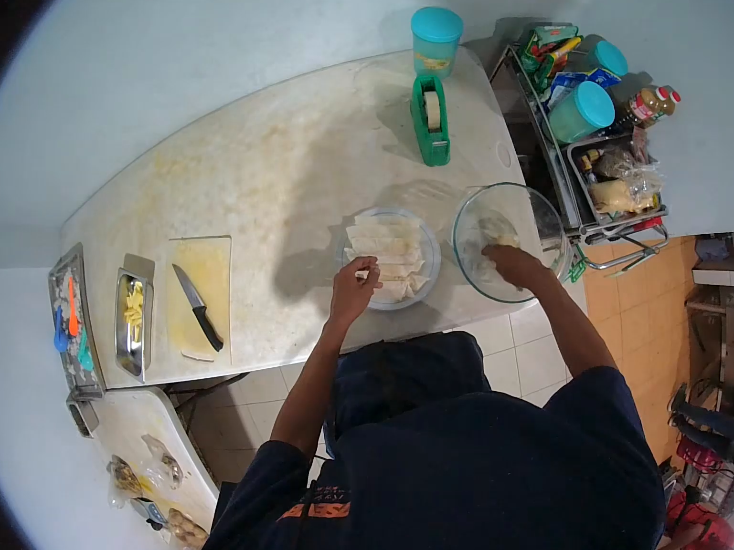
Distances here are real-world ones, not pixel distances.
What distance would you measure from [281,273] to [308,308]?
4.32 inches

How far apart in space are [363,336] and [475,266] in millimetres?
299

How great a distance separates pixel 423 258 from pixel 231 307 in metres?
0.504

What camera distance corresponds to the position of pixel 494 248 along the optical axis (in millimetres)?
565

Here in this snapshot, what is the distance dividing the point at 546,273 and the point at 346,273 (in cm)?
36.3

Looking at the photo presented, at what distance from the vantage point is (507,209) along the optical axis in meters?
0.622

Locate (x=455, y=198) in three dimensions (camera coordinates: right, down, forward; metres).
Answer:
(0.200, -0.178, 0.643)

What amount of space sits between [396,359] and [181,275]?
64.3 centimetres

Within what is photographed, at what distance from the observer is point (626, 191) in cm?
53.4

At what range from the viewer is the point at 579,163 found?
0.578 m

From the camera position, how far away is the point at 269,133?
0.701 meters

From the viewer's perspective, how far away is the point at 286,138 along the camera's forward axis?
0.694 metres

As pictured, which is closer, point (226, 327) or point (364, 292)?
point (364, 292)

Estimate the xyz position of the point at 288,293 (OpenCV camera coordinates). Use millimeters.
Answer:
(-192, 45, 700)

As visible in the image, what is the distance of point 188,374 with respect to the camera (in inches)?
28.51

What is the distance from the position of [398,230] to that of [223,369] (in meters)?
0.588

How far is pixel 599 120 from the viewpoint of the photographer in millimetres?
417

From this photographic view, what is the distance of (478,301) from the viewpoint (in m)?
0.631

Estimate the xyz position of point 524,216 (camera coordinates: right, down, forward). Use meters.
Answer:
(0.367, -0.142, 0.615)
